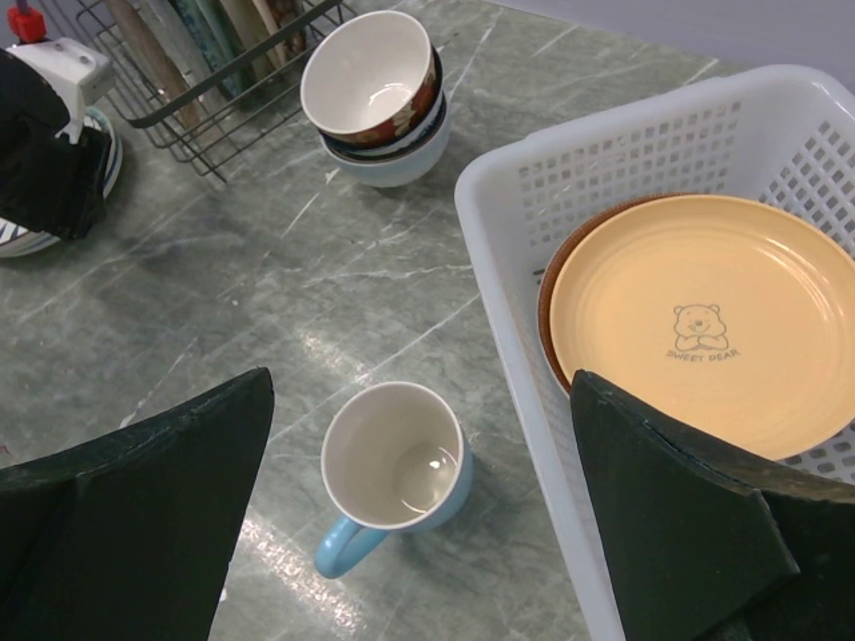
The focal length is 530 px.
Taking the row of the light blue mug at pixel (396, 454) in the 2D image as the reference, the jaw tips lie above it.
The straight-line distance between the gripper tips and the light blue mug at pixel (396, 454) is 9 inches.
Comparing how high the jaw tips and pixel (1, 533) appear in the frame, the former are higher.
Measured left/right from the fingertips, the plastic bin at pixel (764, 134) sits 9 inches right.
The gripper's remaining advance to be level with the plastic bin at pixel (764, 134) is 10 inches.
